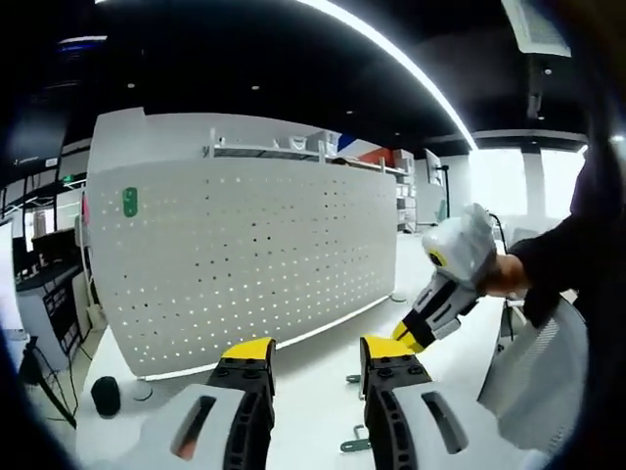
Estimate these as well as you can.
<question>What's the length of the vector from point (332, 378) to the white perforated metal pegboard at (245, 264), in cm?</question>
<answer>24.4 centimeters</answer>
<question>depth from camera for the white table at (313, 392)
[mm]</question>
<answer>263 millimeters</answer>
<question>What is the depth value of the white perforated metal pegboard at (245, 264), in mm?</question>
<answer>332 millimeters</answer>
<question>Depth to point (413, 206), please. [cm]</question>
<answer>452.1 centimeters</answer>
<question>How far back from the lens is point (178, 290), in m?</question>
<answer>0.267 meters</answer>
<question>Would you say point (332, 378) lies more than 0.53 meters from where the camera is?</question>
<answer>no</answer>
